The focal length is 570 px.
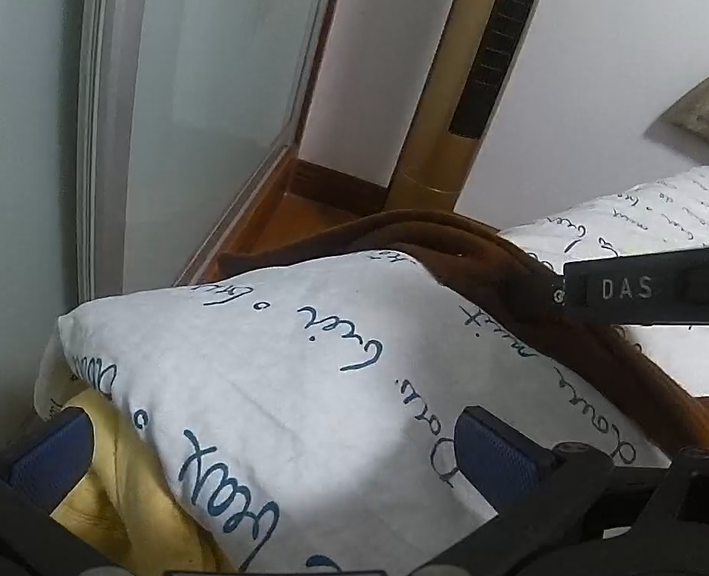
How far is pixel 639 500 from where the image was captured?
0.289 feet

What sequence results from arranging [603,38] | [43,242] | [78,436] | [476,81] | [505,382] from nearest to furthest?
[78,436]
[505,382]
[43,242]
[476,81]
[603,38]

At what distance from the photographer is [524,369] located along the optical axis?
19.9 centimetres

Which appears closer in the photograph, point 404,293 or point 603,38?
point 404,293

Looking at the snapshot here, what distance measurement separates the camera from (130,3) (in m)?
0.315

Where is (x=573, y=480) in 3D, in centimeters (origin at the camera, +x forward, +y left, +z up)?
(8.7, -3.7, -3.2)

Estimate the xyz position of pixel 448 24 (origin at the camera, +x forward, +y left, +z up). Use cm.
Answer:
(84.3, -16.0, 41.7)

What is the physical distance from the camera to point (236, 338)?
171mm

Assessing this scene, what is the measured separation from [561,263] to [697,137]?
1.041m

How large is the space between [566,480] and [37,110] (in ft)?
1.177

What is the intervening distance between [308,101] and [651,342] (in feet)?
3.297

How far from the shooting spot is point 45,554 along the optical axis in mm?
60

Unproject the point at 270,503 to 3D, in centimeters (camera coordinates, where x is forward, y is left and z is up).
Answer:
(12.9, 1.9, -5.2)

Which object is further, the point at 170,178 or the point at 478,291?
the point at 170,178

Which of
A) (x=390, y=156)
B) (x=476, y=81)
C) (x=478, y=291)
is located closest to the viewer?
(x=478, y=291)

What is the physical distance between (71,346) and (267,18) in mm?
634

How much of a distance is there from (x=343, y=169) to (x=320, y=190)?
0.085 metres

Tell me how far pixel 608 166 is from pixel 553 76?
237 millimetres

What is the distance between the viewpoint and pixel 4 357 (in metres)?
0.372

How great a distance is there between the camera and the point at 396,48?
106.3cm

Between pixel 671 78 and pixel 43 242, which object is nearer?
pixel 43 242

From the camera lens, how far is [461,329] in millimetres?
200

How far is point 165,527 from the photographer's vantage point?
0.129 meters
